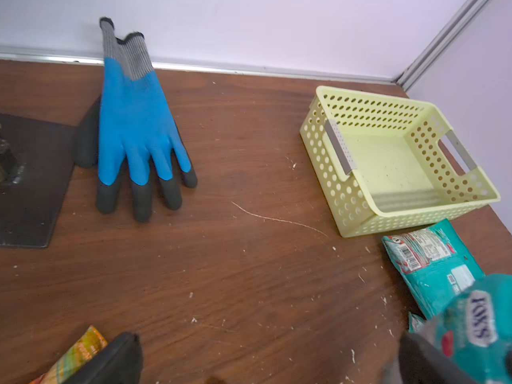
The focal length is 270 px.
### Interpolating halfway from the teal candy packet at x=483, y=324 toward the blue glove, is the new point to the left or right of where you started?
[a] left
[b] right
a

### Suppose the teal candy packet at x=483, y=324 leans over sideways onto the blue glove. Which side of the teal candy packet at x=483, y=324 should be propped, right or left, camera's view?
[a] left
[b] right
a

